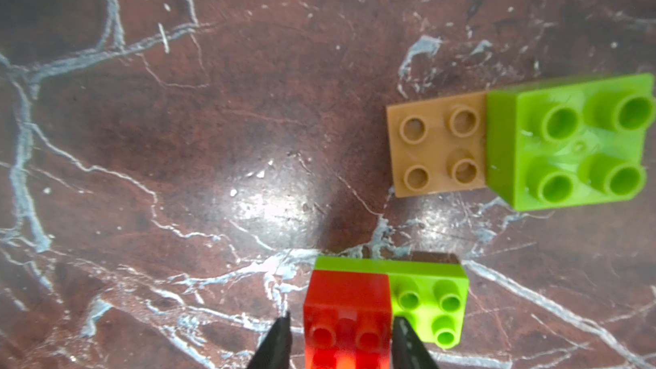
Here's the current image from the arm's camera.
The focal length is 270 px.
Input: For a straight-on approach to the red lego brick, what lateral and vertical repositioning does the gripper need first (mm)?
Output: right 2 millimeters, up 6 millimeters
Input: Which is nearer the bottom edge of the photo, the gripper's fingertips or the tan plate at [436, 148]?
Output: the gripper's fingertips
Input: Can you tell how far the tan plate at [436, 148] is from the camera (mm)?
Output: roughly 94 millimeters
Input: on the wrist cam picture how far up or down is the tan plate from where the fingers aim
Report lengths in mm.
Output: up 54 millimeters
